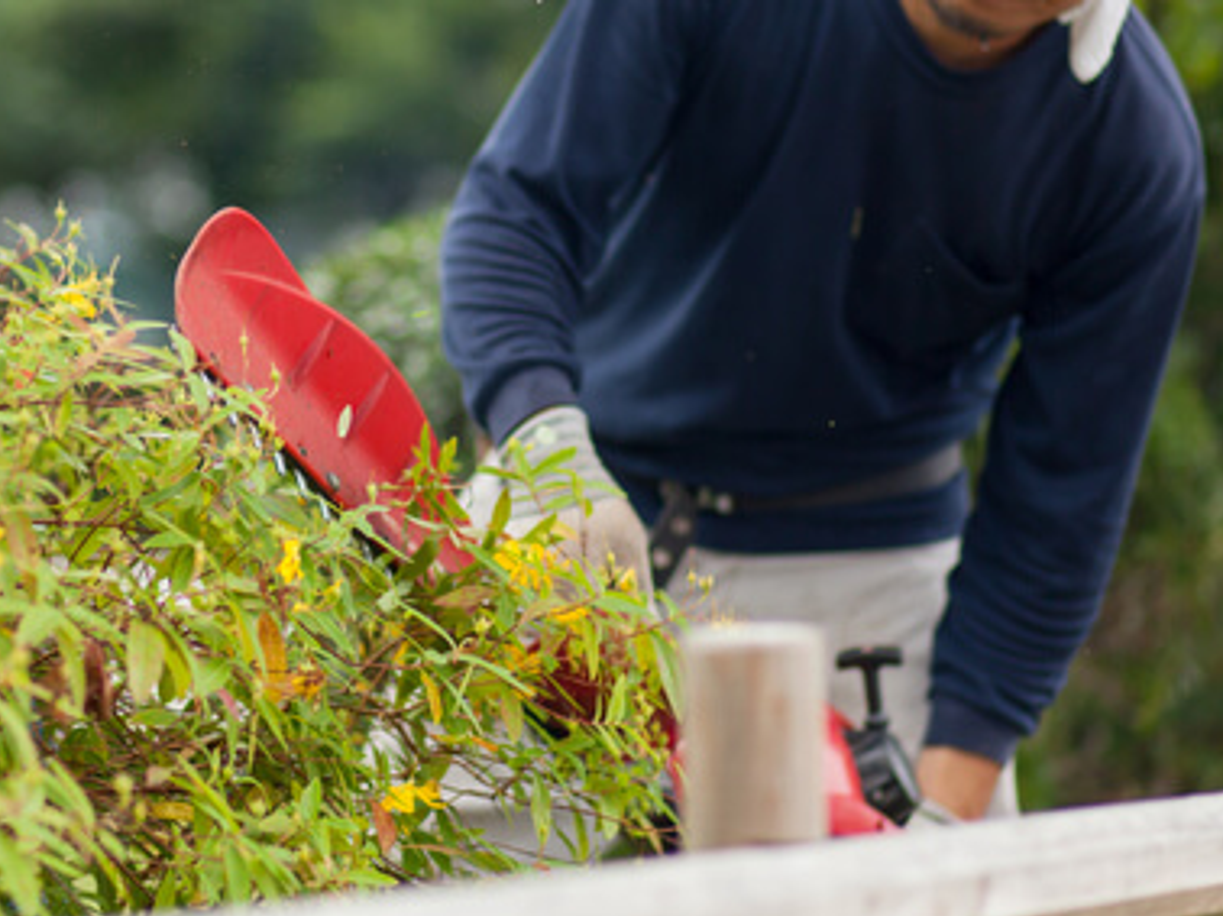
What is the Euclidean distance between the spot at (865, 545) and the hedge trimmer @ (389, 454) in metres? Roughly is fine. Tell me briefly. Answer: Close to 0.8 meters.
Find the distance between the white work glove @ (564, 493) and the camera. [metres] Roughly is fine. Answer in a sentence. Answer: The white work glove @ (564, 493) sits about 2.0 meters away.
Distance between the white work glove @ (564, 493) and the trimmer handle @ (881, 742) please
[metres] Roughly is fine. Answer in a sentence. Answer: My estimate is 0.4 meters.
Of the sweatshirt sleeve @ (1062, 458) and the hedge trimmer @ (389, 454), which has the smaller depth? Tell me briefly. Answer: Going with the hedge trimmer.
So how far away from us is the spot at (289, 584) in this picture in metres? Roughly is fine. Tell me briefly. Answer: Estimated at 1.7 meters.
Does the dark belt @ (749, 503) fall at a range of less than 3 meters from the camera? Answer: Yep.
